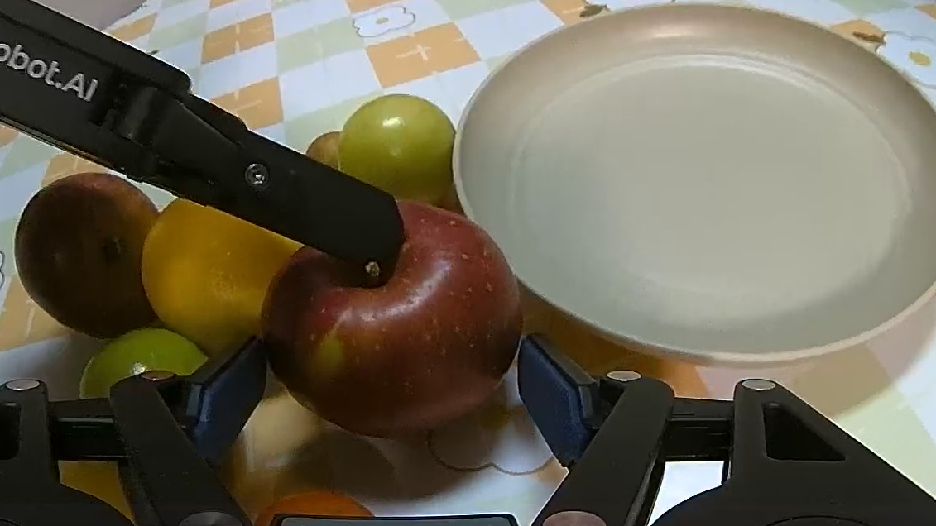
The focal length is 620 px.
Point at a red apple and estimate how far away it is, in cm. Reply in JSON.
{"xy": [401, 356], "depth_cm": 12.4}
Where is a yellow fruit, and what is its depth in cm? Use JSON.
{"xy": [208, 267], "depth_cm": 18.2}
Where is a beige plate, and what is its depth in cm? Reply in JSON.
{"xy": [709, 181], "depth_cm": 20.8}
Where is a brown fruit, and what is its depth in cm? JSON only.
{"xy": [84, 230], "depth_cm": 19.9}
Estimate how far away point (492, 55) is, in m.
0.32
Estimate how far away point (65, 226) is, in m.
0.20
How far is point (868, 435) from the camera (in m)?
0.12
